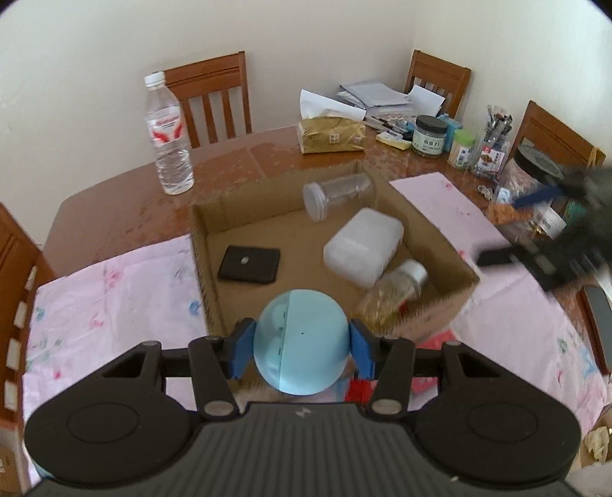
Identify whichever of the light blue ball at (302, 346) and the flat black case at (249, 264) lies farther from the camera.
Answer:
the flat black case
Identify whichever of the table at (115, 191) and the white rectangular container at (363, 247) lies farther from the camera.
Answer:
the table
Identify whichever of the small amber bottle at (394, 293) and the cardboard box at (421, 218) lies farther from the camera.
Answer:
the cardboard box
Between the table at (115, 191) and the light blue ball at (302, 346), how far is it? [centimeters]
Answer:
56.7 centimeters
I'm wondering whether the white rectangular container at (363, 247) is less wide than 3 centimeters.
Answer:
no
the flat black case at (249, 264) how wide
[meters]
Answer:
0.068 meters
